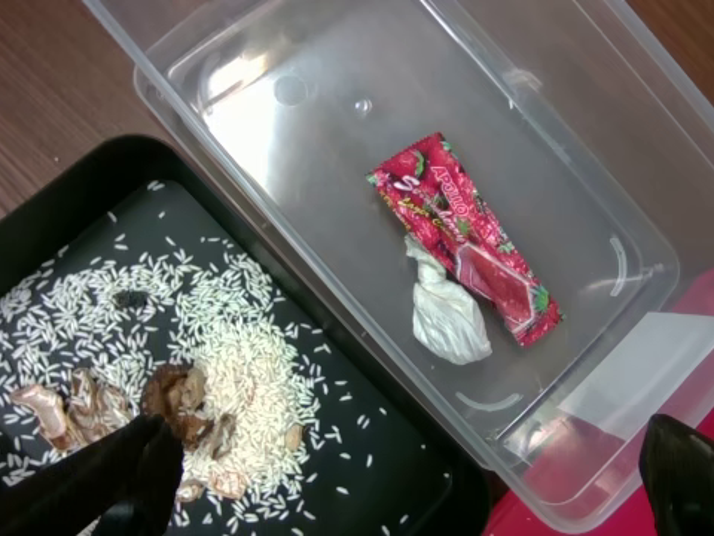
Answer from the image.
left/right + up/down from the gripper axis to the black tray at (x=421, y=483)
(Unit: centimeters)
0.6cm to the right, 16.0cm down
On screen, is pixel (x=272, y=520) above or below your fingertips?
below
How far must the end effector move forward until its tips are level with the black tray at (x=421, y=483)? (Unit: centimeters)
12.4cm
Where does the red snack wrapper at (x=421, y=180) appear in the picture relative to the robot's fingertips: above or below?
above
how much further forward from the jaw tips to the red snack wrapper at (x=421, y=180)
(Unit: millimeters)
204mm
